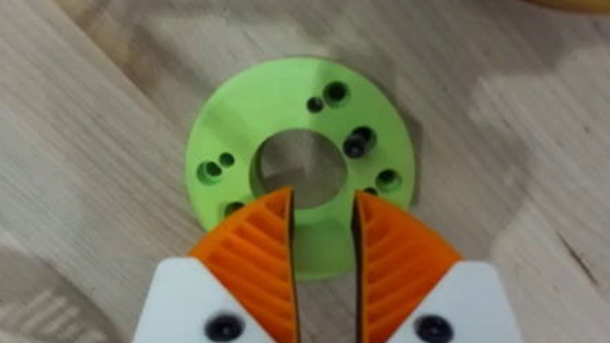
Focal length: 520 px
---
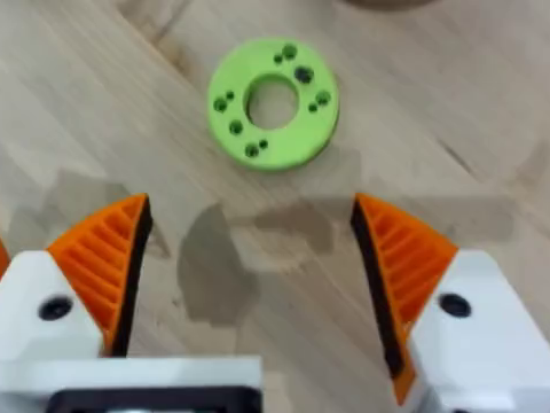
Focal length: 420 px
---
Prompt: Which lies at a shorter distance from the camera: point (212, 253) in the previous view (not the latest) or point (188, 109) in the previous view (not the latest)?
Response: point (212, 253) in the previous view (not the latest)

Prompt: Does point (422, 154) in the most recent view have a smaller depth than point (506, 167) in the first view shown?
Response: No

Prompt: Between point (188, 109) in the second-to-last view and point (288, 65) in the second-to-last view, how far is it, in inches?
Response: 2.0

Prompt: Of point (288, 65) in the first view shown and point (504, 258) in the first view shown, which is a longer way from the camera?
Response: point (504, 258) in the first view shown

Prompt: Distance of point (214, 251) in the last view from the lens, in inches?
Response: 11.8

